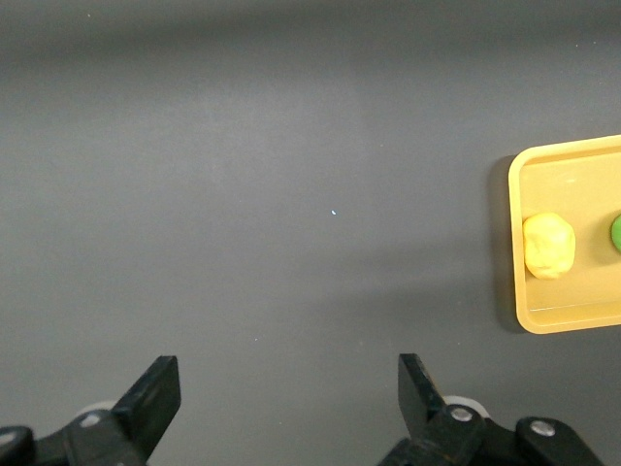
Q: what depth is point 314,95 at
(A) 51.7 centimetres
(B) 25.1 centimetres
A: A
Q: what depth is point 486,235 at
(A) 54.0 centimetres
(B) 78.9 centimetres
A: A
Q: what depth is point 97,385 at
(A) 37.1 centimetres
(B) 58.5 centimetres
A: B
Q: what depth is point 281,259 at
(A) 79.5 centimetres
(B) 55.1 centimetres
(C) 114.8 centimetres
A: B
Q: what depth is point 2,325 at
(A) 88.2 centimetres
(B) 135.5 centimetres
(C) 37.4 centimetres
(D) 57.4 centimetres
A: D
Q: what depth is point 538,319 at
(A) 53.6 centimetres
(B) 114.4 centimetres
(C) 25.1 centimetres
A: A
